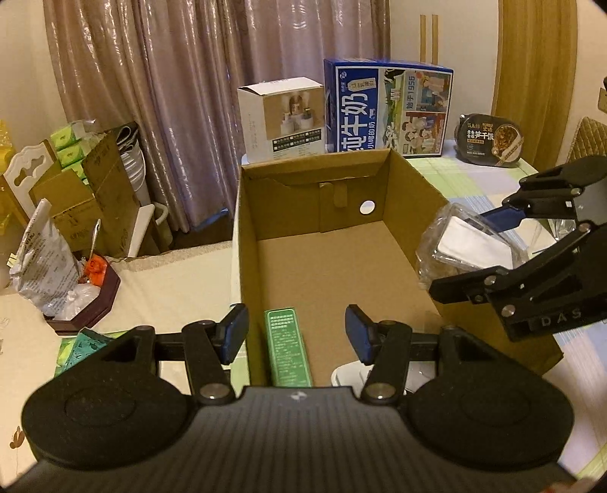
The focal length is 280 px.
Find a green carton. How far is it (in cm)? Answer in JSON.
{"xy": [289, 347], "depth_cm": 23.6}
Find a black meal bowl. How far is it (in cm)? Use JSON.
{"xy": [489, 140], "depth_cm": 55.5}
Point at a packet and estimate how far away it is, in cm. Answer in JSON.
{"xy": [470, 242], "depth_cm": 16.1}
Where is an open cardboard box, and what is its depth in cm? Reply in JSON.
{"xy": [323, 261], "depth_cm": 39.2}
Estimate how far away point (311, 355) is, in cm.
28.8
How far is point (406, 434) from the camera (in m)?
0.045
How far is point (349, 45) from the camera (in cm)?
117.9
